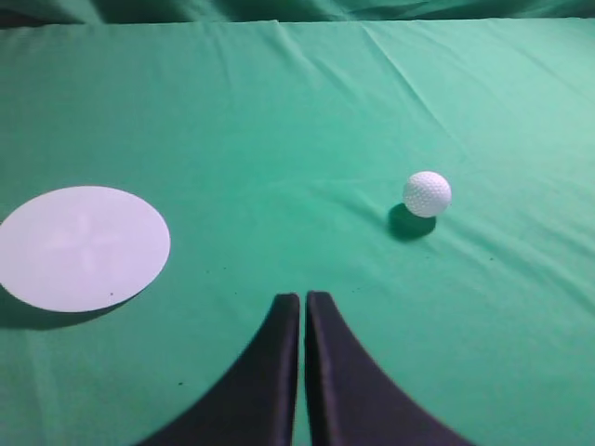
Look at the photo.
[request] what is distance of point x=281, y=188 to the camera
Answer in a sentence.
[reply] Point x=281, y=188 sits 0.413 m from the camera.
[request] What's the z-distance of point x=536, y=349 from the camera? Answer in a sentence.
[reply] Point x=536, y=349 is at a depth of 0.317 m.
[request] Which one's further back, point x=218, y=413 or point x=509, y=384? Answer in a sentence.
[reply] Comparing point x=509, y=384 and point x=218, y=413, the more distant object is point x=509, y=384.
[request] Does the camera see point x=146, y=213 at a greater distance than point x=464, y=390? Write 1 for yes and 0 for no.
[reply] 1
